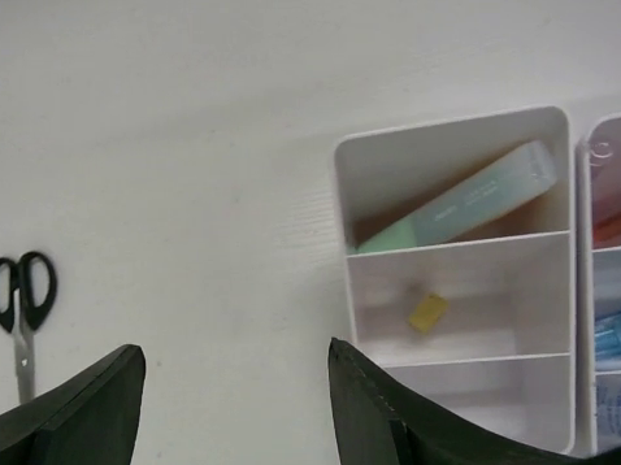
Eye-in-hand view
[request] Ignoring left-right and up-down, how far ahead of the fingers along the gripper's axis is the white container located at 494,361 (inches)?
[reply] About 3.1 in, forward only.
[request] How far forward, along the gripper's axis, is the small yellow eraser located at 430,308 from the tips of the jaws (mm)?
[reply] 99 mm ahead.
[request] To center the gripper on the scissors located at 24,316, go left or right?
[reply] Left!
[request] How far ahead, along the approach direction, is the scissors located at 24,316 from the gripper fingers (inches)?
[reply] 6.3 in along the approach axis.
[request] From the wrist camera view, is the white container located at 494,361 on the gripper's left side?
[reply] no
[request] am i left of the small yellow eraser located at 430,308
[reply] yes
